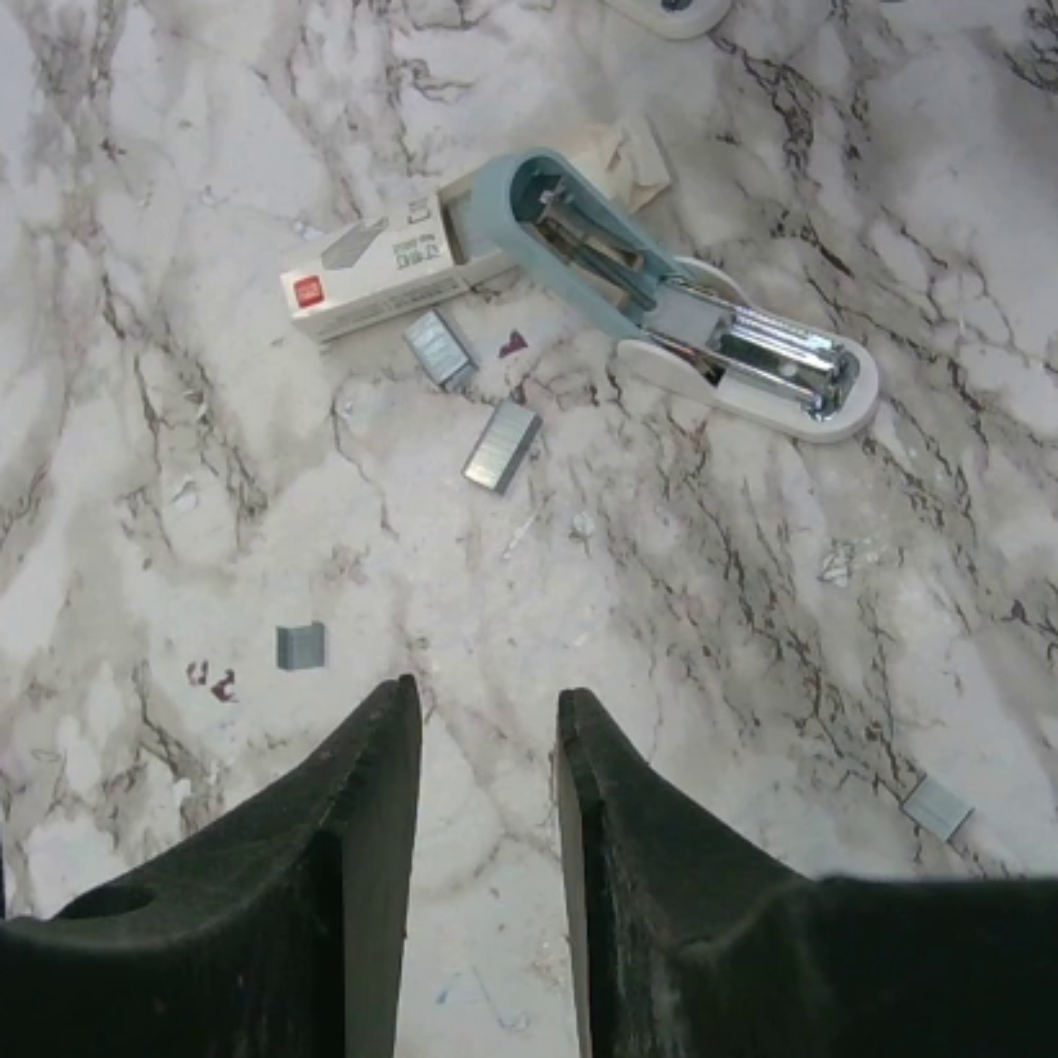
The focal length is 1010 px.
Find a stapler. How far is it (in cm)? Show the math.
Pixel: (688, 330)
Edge pixels: (474, 186), (857, 428)
Span in the image = √((857 - 474)² + (428 - 186)²) = 453 px
True span ≈ 11.2 cm
Depth = focal length · true span / span in the image = 1010 · 11.2 / 453 = 25.0 cm
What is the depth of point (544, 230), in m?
0.238
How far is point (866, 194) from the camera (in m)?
0.274
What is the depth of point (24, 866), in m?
0.323
